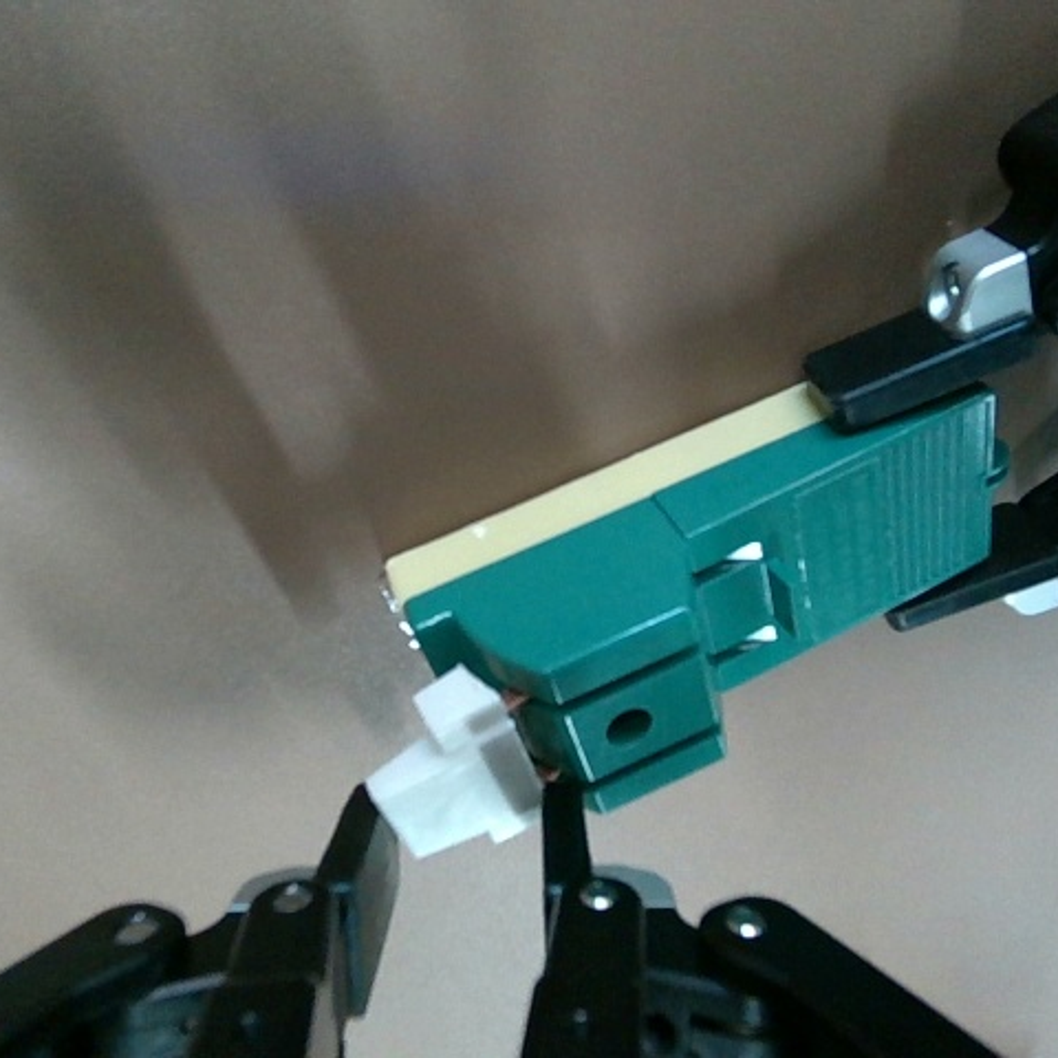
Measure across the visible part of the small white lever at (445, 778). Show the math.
True span ~ 2.6 cm
Edge pixels: (388, 819), (514, 730)
Span in the image = sqrt((514 - 388)**2 + (819 - 730)**2) = 154 px
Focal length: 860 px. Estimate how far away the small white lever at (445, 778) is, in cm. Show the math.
Distance from the camera = focal length * true span / span in the image = 860 * 2.6 / 154 = 14.5 cm
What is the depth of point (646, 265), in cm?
15.7
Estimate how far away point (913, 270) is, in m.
0.174
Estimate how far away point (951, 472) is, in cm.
16.6
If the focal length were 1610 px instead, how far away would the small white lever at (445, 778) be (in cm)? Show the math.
Distance from the camera = focal length * true span / span in the image = 1610 * 2.6 / 154 = 27.2 cm
